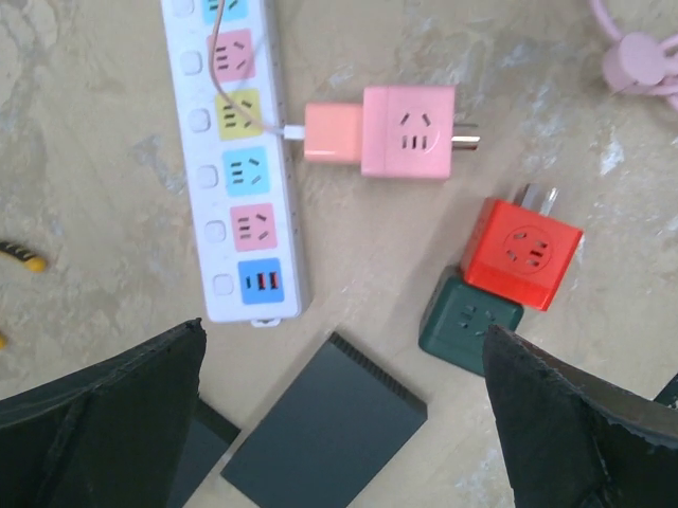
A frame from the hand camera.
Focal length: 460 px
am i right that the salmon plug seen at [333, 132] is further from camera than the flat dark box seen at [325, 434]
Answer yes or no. No
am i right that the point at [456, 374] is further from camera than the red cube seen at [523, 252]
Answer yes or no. Yes
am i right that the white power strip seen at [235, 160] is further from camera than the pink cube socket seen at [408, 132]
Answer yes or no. Yes
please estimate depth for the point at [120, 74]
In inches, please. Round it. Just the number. 15
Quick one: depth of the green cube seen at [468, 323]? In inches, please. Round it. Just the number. 12
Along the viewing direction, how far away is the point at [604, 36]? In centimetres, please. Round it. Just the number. 31
